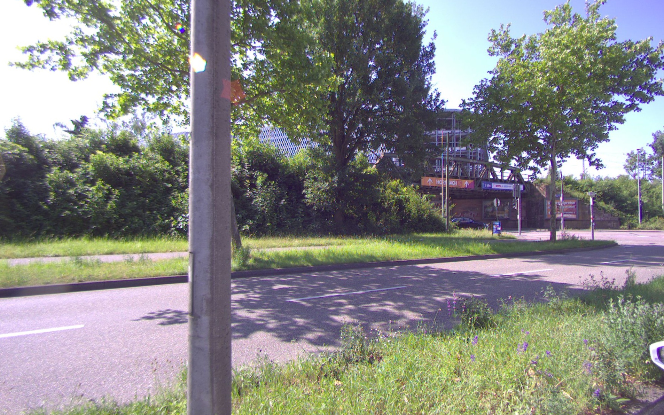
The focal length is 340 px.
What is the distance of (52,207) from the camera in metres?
17.6

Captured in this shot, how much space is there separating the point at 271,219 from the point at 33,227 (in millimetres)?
12015

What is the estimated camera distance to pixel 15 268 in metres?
8.64

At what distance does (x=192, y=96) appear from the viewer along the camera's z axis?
1.75m

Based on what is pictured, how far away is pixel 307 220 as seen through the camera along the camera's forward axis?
81.4 feet

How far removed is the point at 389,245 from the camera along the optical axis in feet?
41.9

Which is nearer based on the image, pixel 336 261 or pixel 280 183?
pixel 336 261

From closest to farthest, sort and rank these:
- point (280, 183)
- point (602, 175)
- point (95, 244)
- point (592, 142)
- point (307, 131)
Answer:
point (307, 131), point (95, 244), point (592, 142), point (280, 183), point (602, 175)

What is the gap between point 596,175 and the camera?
167ft

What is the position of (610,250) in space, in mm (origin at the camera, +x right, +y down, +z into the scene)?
(12800, 1898, 15612)

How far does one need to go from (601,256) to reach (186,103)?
16009 mm

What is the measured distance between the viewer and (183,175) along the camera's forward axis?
1778 millimetres

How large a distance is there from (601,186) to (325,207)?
46.3m

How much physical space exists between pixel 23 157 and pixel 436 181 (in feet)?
122

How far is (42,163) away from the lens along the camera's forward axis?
20.4 metres

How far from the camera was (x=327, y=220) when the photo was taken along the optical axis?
80.1 ft

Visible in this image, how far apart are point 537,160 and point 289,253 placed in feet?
60.1

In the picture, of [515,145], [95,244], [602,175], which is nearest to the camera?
[95,244]

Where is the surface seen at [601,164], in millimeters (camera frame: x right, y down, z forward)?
(16912, -2592, 21372)

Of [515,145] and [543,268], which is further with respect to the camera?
[515,145]

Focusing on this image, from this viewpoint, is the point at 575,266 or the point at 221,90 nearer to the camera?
the point at 221,90

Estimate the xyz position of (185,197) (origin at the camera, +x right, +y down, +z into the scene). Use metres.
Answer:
(-0.73, -0.04, 1.71)

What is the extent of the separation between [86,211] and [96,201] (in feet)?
2.07
